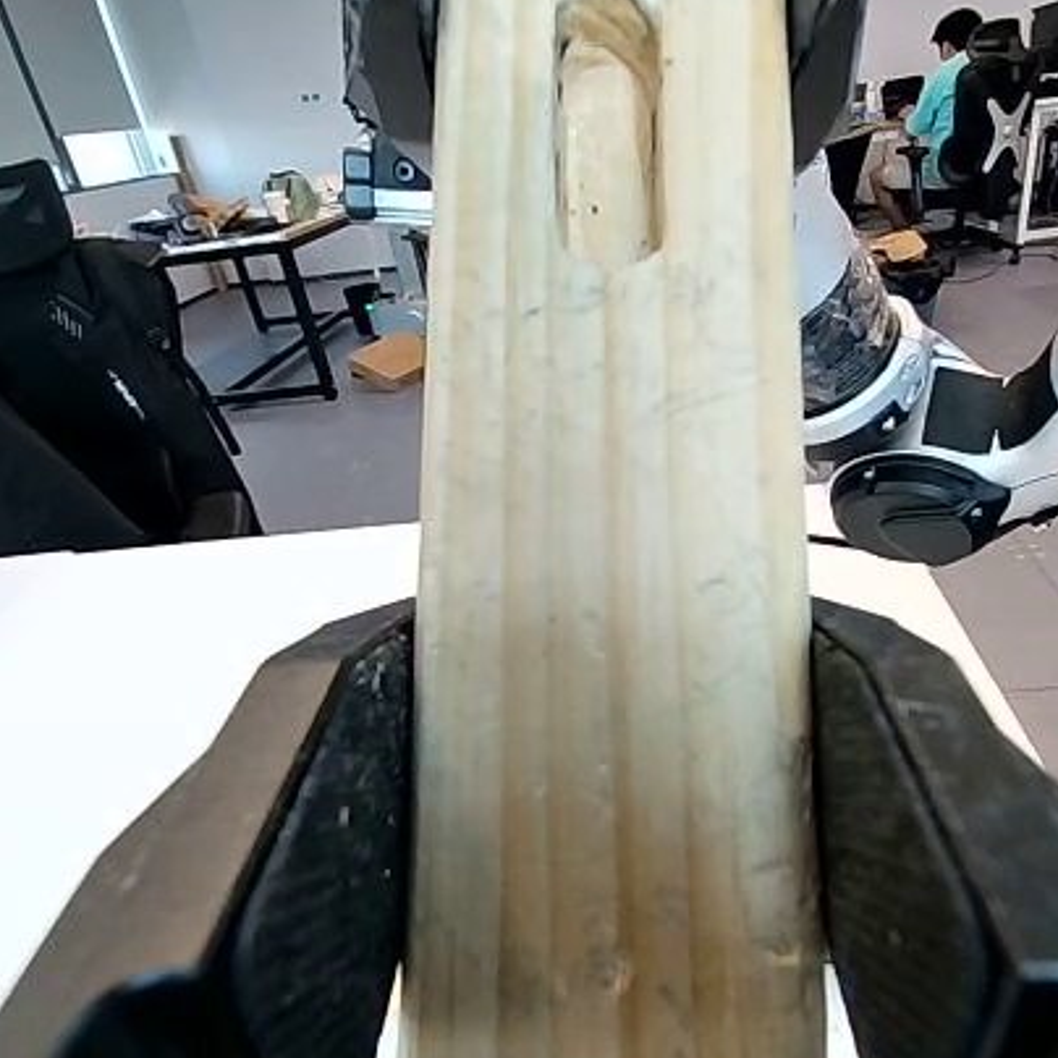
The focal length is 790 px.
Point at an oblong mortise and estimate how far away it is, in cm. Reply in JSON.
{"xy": [606, 35], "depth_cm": 9.7}
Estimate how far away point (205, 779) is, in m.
0.060
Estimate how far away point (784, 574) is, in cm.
8.0
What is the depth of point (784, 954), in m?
0.074
